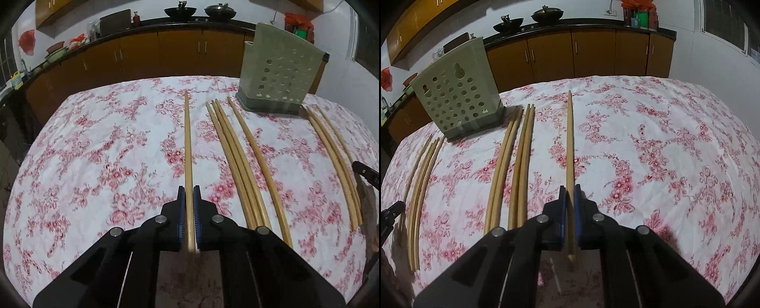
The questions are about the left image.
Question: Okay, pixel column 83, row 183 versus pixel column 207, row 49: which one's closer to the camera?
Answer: Pixel column 83, row 183 is closest.

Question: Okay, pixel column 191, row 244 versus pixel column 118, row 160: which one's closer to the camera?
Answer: Pixel column 191, row 244 is closest.

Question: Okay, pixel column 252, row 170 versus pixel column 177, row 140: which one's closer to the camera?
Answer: Pixel column 252, row 170 is closest.

